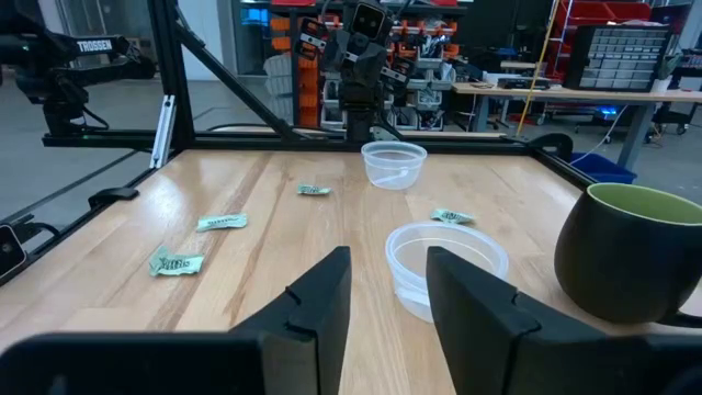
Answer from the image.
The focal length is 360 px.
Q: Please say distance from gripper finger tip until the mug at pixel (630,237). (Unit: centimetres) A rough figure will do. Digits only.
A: 26
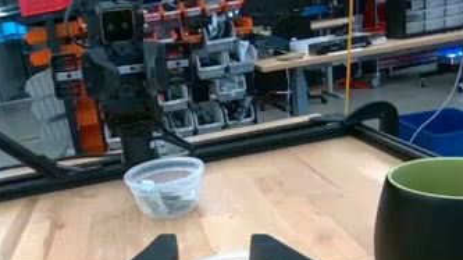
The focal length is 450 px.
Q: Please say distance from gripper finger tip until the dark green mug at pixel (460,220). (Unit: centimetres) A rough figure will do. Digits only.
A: 24
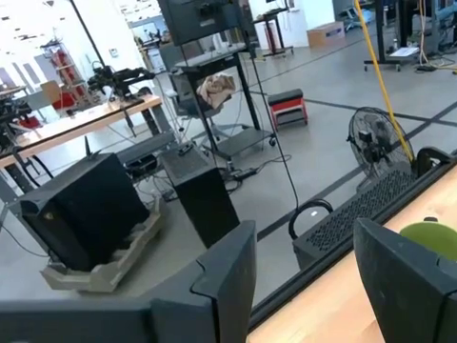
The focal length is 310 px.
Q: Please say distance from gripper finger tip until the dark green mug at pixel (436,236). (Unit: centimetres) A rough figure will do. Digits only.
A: 37
